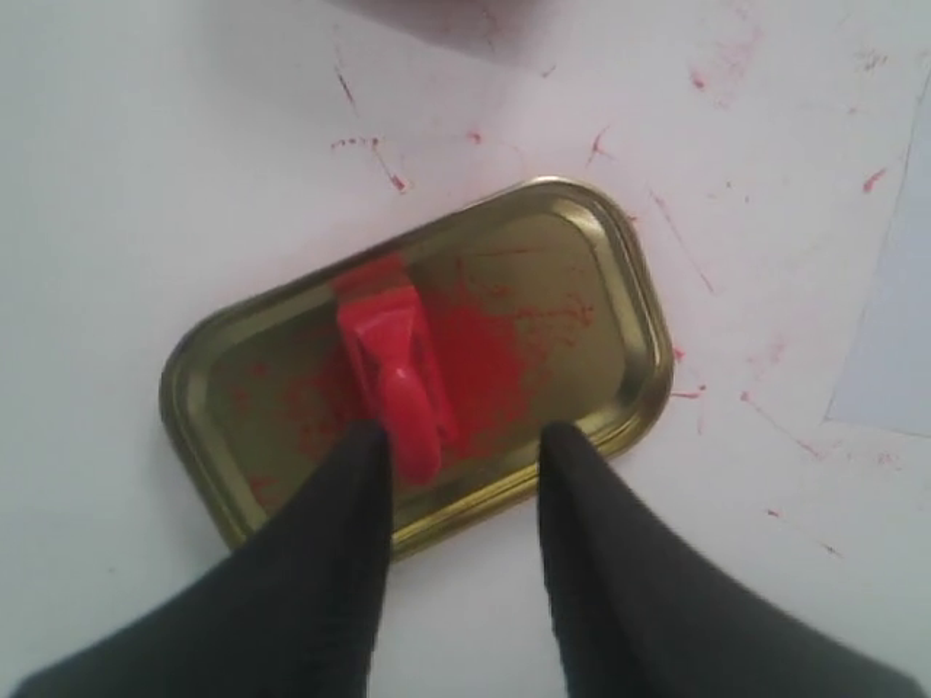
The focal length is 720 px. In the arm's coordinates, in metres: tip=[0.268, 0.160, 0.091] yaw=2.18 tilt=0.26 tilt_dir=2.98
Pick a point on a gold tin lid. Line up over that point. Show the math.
Gold tin lid: at (531, 279)
Spot straight below the gripper: (427, 437)
Offset right in the picture ≈ 0.039 m
Offset up in the picture ≈ 0.029 m
Picture right, in the arm's axes = (cos(yaw), sin(yaw)) = (cos(2.18), sin(2.18)) = (-0.572, 0.820)
Picture up, in the arm's axes = (-sin(yaw), cos(yaw)) = (-0.820, -0.572)
Move = offset right × picture right + offset up × picture up = 0.039 × (-0.572, 0.820) + 0.029 × (-0.820, -0.572) = (-0.046, 0.015) m
New position = tip + move = (0.268, 0.160) + (-0.046, 0.015) = (0.222, 0.175) m
Distance to move = √((-0.046)² + 0.015²) = 0.048 m
Lined up already (within 0.02 m)? 0.048 ≥ 0.02, so no
